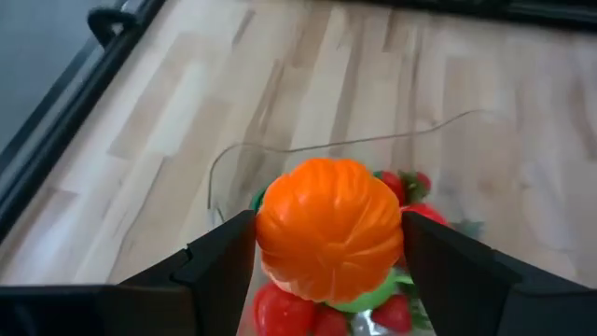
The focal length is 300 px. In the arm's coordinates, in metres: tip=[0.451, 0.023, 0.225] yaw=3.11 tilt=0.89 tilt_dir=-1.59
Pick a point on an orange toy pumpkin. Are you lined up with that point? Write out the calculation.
Orange toy pumpkin: at (328, 240)
Going straight down, the gripper lands at: (329, 223)
Error right in the picture ≈ -0.002 m
Error up in the picture ≈ -0.008 m
Picture right, in the arm's axes = (cos(yaw), sin(yaw)) = (cos(3.11), sin(3.11)) = (-1.000, 0.032)
Picture up, in the arm's axes = (-sin(yaw), cos(yaw)) = (-0.032, -1.000)
Move = error right × picture right + error up × picture up = -0.002 × (-1.000, 0.032) + (-0.008) × (-0.032, -1.000) = (0.002, 0.008) m
Target = tip + move = (0.451, 0.023) + (0.002, 0.008) = (0.453, 0.031) m
Length of the move = √(0.002² + 0.008²) = 0.008 m
Lined up (within 0.02 m)? 0.008 < 0.02, so yes
